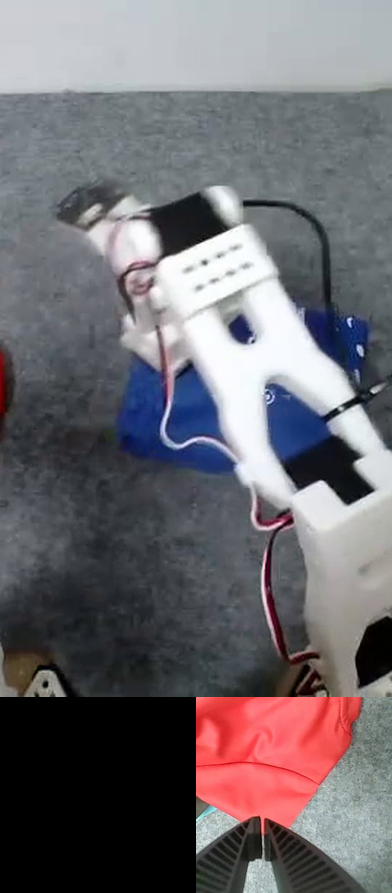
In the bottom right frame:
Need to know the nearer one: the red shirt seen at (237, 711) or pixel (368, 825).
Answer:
red shirt seen at (237, 711)
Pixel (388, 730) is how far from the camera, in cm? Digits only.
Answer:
22.8
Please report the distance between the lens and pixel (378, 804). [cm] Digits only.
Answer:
23.6
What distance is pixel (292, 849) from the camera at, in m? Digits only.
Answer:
0.111
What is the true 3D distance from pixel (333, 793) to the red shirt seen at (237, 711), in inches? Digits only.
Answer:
4.1
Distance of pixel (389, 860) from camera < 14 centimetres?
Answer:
no
